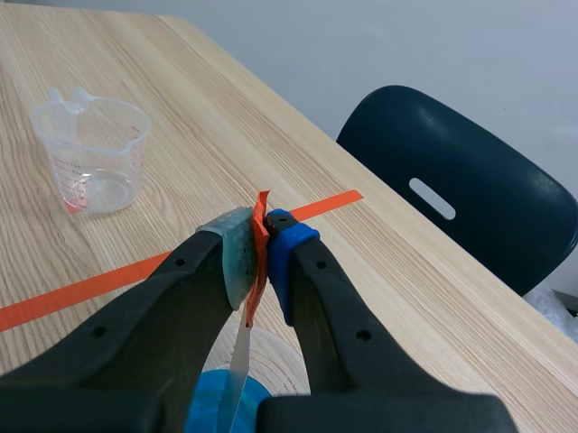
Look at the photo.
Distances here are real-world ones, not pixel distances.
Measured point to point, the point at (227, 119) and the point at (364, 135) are 11.5 inches apart.
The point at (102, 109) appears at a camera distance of 13.7 inches.
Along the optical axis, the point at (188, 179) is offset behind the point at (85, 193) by 3.7 inches.
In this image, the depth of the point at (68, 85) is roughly 19.0 inches.
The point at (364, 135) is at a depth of 27.4 inches.
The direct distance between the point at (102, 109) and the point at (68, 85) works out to 7.8 inches.
